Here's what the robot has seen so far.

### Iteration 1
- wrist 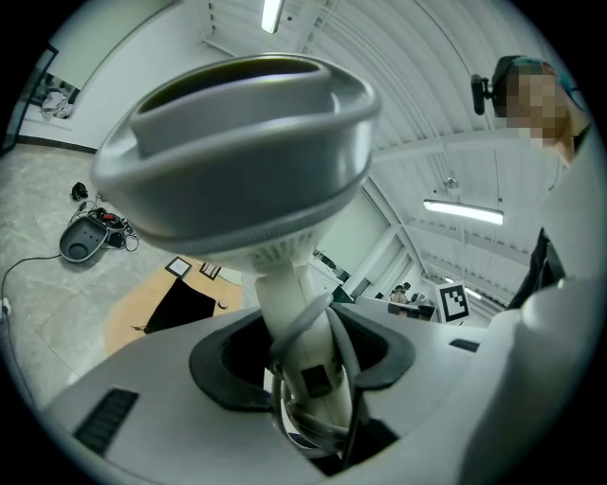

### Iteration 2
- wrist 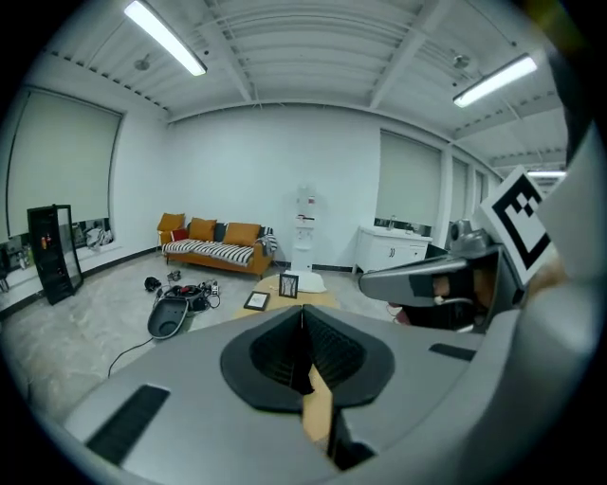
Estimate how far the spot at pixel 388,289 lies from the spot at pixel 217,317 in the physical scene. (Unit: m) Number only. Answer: 1.38
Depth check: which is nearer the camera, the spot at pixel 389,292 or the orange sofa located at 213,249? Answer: spot at pixel 389,292
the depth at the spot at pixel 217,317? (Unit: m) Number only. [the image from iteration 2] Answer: 1.03
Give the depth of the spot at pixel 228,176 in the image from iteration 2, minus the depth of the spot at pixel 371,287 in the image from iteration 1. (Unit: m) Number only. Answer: -1.72
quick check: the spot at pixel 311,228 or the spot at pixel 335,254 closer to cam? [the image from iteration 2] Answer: spot at pixel 311,228
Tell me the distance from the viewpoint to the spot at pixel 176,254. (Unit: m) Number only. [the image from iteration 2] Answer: 1.64
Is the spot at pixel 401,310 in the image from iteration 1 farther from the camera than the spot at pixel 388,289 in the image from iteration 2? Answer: Yes
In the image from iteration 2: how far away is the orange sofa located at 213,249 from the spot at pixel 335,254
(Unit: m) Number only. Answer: 1.76
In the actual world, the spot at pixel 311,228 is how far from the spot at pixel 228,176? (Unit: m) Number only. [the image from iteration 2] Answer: 1.54
